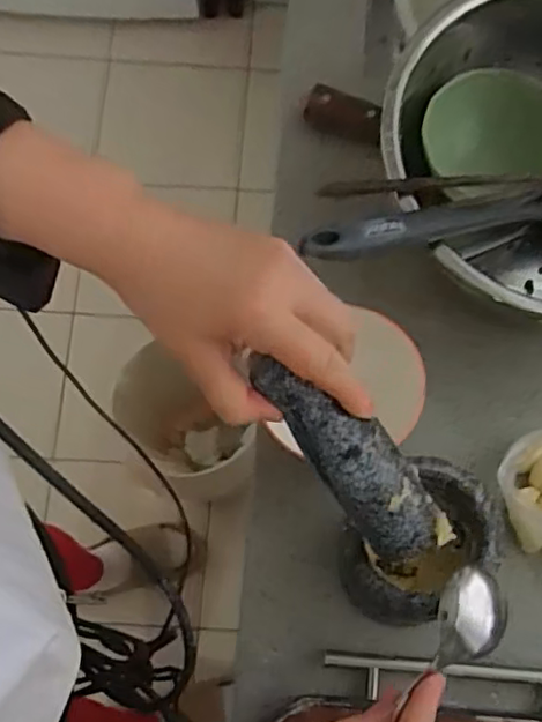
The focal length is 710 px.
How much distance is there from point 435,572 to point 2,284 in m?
0.315

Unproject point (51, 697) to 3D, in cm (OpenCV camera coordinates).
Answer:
(-10.8, 16.5, 33.1)

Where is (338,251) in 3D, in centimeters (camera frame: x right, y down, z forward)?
(4.0, -6.0, 43.0)

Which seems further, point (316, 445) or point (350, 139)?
point (350, 139)

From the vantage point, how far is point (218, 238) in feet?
1.146

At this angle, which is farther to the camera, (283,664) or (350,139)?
(350,139)

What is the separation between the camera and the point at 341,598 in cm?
49.8

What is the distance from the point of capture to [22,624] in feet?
1.009

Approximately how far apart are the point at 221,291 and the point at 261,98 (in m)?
1.450

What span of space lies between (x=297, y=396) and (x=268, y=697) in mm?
246

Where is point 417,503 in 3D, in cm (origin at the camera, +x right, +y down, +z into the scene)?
(8.0, 7.8, 37.3)

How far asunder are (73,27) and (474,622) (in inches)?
67.13

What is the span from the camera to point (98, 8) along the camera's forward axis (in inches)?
64.82

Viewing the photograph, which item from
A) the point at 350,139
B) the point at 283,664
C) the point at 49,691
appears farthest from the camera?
the point at 350,139

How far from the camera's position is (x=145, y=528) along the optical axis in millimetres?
1234

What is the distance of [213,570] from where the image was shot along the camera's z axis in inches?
48.31

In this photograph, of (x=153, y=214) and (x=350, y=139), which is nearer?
(x=153, y=214)

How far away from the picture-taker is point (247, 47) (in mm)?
1679

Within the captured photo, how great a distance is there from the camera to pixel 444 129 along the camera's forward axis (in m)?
0.588

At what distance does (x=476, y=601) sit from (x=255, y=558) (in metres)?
0.199

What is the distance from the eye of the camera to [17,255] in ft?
1.207

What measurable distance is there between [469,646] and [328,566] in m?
0.165

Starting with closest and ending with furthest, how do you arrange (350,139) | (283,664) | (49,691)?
(49,691) → (283,664) → (350,139)
